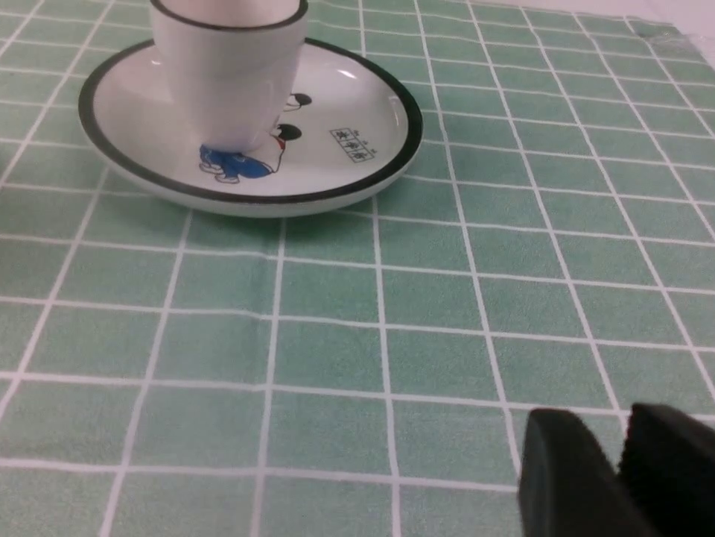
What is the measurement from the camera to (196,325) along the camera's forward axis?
28.8cm

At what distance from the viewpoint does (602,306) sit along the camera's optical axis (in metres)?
0.326

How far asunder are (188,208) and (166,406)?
0.123m

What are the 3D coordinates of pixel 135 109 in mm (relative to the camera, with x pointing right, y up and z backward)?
(-128, 92, -392)

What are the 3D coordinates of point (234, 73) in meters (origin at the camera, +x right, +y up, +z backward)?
(-0.059, 0.094, -0.330)

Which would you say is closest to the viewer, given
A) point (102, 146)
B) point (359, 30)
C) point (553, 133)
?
point (102, 146)

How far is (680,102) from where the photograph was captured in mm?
498

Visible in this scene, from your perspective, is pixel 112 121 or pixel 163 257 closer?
pixel 163 257

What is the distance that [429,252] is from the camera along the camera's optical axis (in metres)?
0.342

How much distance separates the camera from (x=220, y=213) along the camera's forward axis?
32.4 cm

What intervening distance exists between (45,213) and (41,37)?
195 millimetres

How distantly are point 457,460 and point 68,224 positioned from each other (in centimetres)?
21.3

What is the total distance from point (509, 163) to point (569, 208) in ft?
0.161

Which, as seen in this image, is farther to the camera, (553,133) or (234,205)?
(553,133)

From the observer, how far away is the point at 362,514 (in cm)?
23.2

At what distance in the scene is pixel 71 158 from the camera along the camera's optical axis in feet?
1.199

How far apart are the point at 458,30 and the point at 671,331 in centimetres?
32.8

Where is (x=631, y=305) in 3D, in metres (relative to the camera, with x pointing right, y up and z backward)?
(0.133, -0.018, -0.329)

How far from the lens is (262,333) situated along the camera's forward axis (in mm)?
289

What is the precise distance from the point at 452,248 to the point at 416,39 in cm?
24.8

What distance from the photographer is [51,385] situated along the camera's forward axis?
10.14 inches

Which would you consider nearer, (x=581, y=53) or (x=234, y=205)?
(x=234, y=205)

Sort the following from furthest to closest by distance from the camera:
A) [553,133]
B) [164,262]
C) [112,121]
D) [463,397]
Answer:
[553,133] > [112,121] > [164,262] > [463,397]
